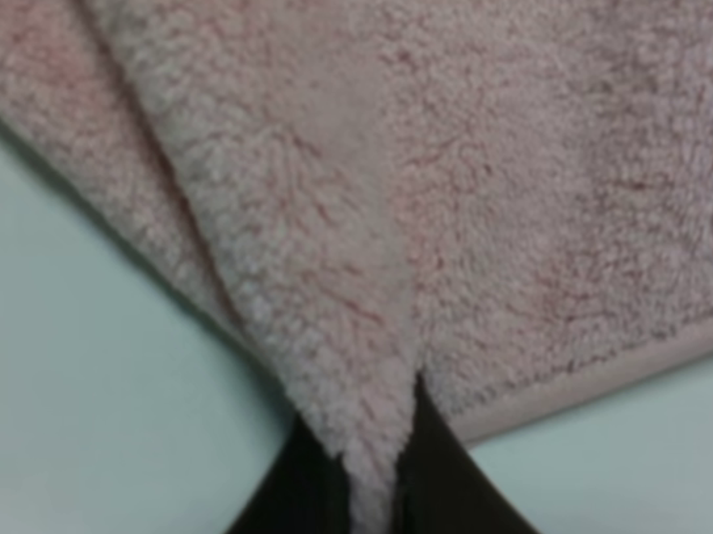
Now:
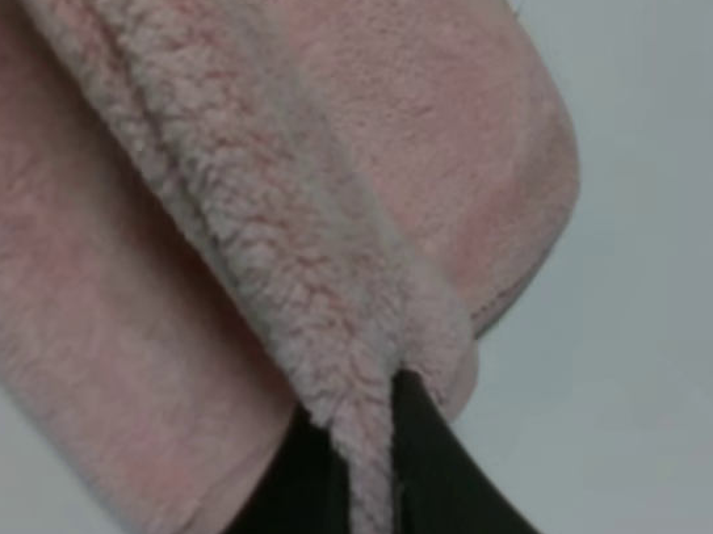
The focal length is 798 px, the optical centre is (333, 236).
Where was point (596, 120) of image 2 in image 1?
out of view
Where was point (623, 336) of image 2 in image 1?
out of view
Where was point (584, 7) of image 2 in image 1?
out of view
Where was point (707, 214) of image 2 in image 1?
out of view
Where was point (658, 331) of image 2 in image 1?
out of view
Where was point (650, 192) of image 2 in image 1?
out of view
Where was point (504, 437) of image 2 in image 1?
out of view
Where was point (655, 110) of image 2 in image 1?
out of view
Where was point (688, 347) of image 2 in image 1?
out of view
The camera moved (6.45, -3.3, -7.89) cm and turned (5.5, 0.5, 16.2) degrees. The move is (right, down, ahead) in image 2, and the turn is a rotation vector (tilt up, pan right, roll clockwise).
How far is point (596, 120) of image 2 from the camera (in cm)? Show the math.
In image 1: out of view, so can't triangulate
Estimated depth ≈ 22.4 cm
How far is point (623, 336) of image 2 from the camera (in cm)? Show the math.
In image 1: out of view, so can't triangulate
Estimated depth ≈ 22.4 cm
